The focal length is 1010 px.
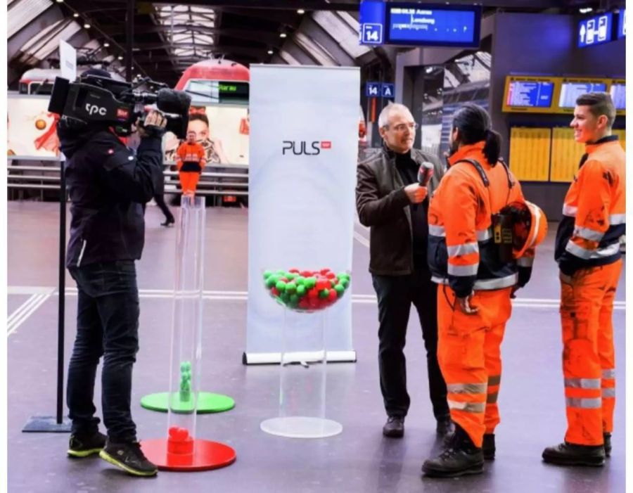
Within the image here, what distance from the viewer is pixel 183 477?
4.14 m

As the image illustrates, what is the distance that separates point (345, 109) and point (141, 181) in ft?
8.34

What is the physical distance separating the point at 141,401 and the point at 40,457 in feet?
3.41

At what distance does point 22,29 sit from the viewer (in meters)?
29.0

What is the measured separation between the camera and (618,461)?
4512 millimetres

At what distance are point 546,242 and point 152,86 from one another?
1137cm

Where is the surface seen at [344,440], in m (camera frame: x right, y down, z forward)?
(0.13, 0.92, 4.77)

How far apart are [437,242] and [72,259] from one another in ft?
5.00

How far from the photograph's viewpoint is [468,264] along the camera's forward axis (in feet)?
13.3

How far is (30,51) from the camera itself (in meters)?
35.8

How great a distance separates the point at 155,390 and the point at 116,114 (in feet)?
6.75

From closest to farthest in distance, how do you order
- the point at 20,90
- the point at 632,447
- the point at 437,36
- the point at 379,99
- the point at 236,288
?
1. the point at 632,447
2. the point at 236,288
3. the point at 437,36
4. the point at 20,90
5. the point at 379,99

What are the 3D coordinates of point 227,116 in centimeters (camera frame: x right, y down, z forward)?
(-188, -276, 2134)

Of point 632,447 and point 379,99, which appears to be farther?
point 379,99

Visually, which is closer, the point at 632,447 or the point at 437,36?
the point at 632,447

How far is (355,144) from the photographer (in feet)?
20.7

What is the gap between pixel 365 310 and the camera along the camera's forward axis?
28.1ft

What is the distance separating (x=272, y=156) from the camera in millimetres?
6258

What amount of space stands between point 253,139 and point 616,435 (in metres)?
2.77

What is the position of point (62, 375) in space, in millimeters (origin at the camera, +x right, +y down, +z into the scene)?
(-1199, 612, 4766)

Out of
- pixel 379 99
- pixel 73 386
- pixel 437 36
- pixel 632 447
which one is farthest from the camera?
pixel 379 99

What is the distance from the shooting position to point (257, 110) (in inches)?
243

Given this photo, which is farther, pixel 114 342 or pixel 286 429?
pixel 286 429
